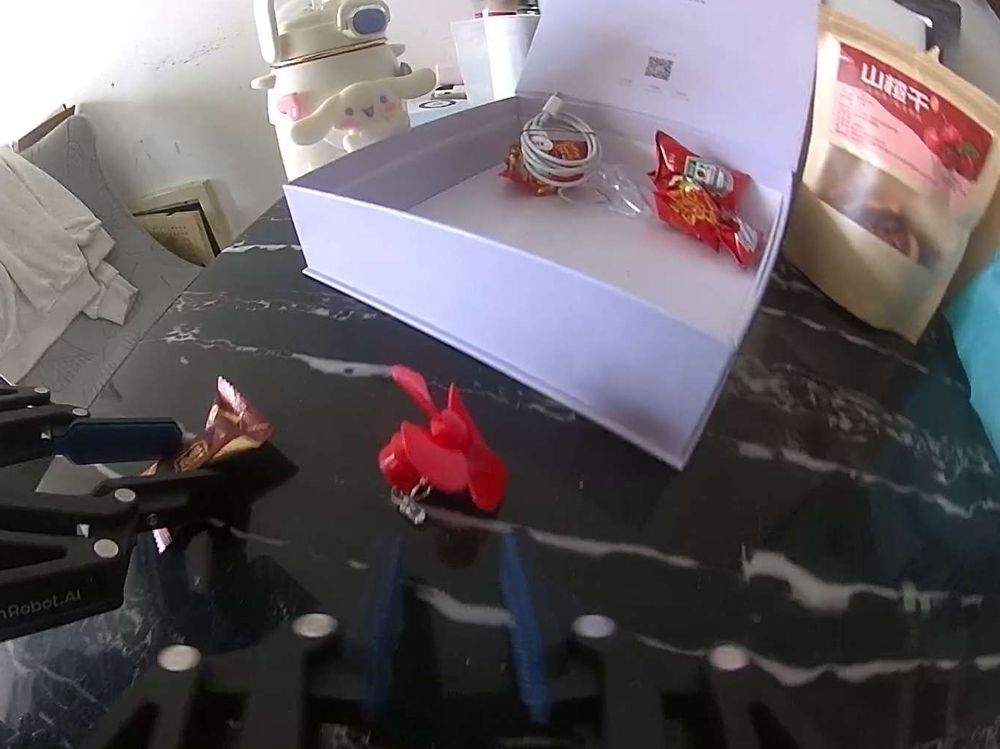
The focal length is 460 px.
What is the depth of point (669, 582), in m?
0.124
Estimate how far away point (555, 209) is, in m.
0.261
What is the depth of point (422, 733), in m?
0.105
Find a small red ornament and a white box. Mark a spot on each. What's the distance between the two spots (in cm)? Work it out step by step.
Small red ornament: pixel (447, 456), depth ≈ 13.5 cm
White box: pixel (603, 308), depth ≈ 12.8 cm
Offset in the image plane ≈ 6.4 cm
Depth offset = 13.5 - 12.8 = 0.7 cm
Distance = √(offset in the image plane² + depth offset²) = √(6.4² + 0.7²) = 6.4 cm
